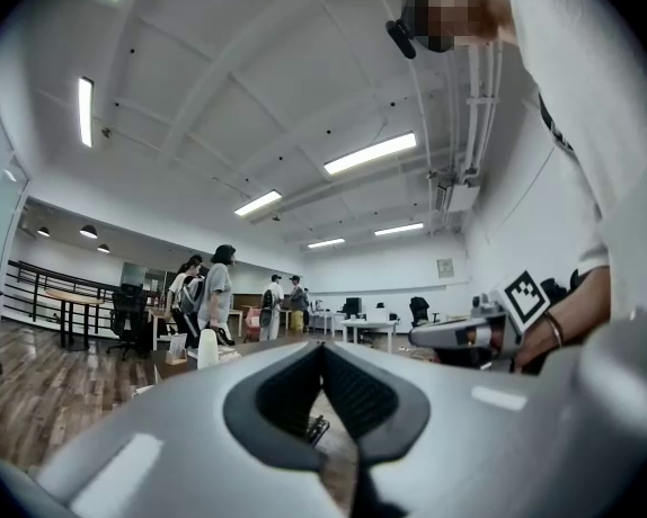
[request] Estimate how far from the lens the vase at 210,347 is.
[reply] Approximately 0.48 m
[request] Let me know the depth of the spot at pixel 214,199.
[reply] Approximately 3.76 m
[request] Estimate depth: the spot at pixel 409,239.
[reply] Approximately 4.97 m
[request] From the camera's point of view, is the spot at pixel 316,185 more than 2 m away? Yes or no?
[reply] Yes
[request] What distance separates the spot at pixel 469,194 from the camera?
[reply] Approximately 2.43 m
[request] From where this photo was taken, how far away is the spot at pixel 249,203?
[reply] Approximately 2.83 m
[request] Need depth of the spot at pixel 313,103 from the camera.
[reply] Approximately 1.87 m
